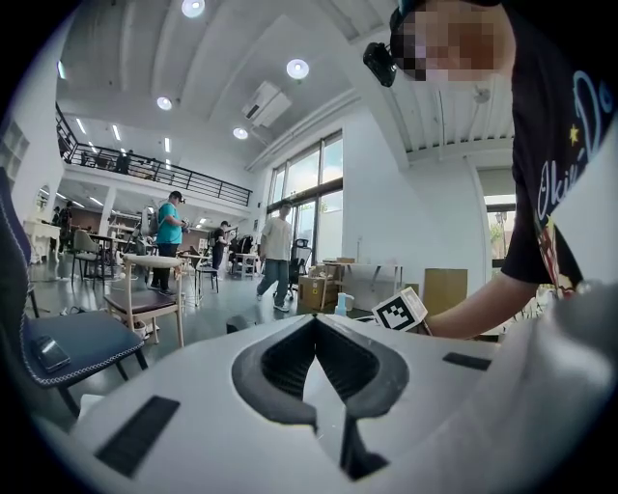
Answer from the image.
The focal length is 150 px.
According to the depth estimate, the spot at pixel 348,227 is 8.9 ft from the camera.
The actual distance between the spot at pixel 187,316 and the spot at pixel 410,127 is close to 12.0 ft.
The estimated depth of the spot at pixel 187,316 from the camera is 4.0 ft.
